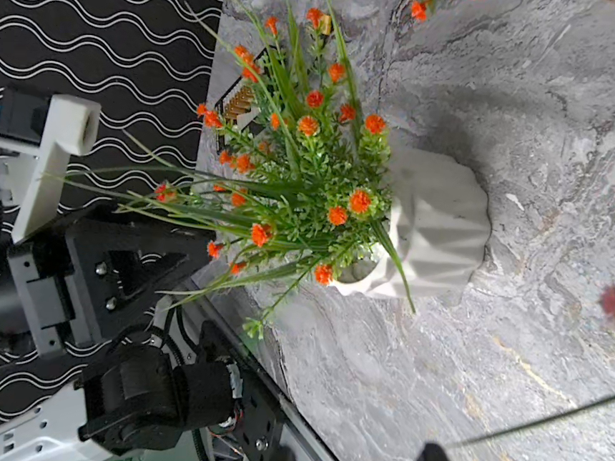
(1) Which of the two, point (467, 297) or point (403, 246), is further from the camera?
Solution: point (467, 297)
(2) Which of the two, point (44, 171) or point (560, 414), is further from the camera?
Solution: point (44, 171)
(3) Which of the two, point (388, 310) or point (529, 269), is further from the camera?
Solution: point (388, 310)
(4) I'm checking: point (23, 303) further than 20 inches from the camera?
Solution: no
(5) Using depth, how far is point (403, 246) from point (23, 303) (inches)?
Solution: about 8.5 inches
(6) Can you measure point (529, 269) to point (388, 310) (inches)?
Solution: about 4.8 inches
